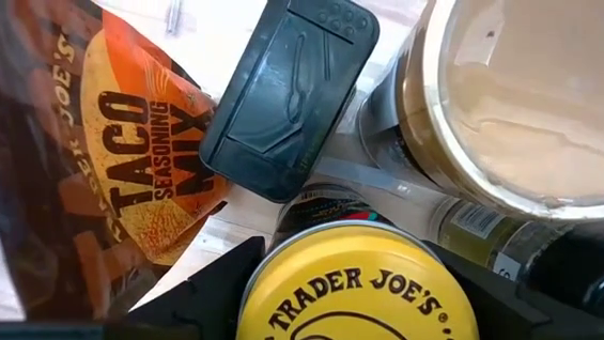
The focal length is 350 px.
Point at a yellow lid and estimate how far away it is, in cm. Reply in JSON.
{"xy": [356, 322], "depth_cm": 6.3}
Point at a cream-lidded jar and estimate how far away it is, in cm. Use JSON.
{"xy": [543, 97], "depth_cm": 6.3}
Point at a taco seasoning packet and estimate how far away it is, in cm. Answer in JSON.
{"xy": [127, 160], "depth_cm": 9.9}
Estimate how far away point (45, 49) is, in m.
0.073
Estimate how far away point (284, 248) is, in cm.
7.0
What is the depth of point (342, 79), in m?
0.092
